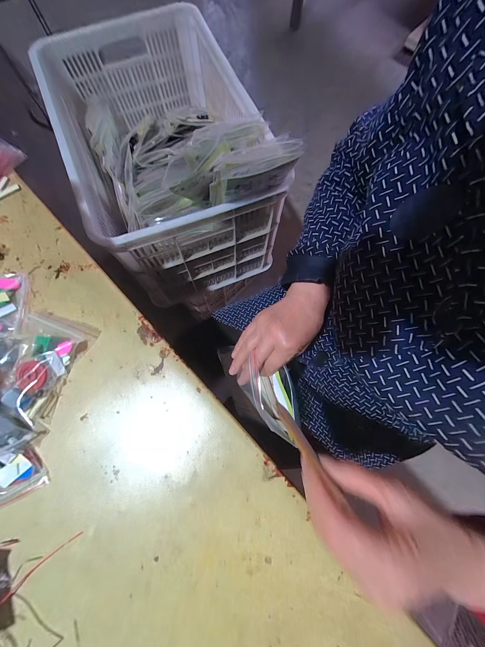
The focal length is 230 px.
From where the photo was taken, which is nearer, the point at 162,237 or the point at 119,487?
the point at 119,487

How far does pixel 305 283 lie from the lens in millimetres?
311

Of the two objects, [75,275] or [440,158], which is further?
[75,275]

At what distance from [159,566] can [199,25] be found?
1.077 metres

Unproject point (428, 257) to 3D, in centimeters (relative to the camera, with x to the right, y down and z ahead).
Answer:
(14.7, -5.0, 18.6)

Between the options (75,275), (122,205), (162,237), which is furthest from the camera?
(122,205)

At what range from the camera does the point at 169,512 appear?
237mm

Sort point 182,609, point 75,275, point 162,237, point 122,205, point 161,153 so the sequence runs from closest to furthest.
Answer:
point 182,609, point 75,275, point 162,237, point 122,205, point 161,153

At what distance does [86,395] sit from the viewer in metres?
0.270

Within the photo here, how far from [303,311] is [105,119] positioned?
0.882m

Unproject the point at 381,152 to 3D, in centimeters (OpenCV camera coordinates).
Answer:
(15.2, -18.4, 26.5)

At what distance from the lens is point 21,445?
24.5 centimetres

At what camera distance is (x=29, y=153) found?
137.1cm

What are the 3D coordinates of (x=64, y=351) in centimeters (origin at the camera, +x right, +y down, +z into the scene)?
(-20.4, 3.5, 27.0)

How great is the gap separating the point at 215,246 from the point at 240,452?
461 millimetres

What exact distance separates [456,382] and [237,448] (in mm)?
210

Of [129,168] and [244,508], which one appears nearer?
[244,508]

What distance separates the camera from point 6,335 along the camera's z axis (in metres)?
0.283

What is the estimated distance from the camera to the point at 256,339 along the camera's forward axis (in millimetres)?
304

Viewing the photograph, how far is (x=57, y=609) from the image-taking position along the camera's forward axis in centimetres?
21.2

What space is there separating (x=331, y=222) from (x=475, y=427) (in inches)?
10.21

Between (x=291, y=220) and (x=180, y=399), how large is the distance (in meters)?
1.272

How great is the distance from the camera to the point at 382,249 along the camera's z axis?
0.207 metres
